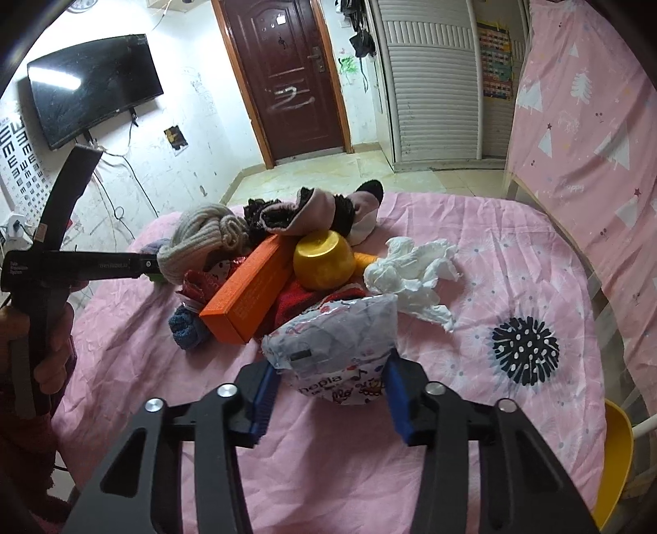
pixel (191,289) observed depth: 0.144 m
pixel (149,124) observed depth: 1.034 m
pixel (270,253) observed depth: 0.161 m
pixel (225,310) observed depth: 0.121 m
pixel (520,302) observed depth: 0.139 m
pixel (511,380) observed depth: 0.109 m
